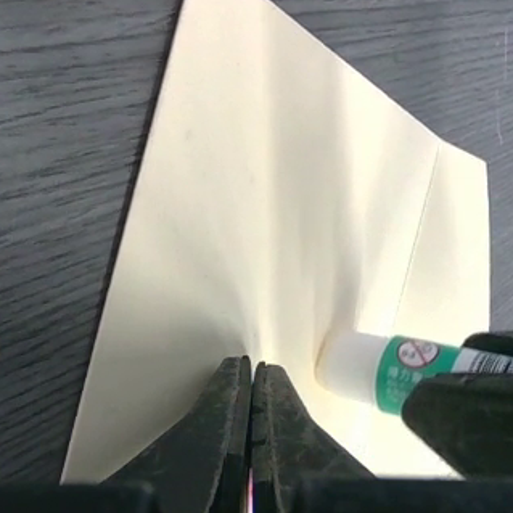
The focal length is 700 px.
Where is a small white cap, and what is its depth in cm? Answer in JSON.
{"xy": [351, 356], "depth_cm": 17.0}
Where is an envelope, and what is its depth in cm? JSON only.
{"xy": [307, 230], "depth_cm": 16.3}
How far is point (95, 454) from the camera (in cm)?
12.7
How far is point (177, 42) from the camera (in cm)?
12.2
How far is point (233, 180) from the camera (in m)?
0.14
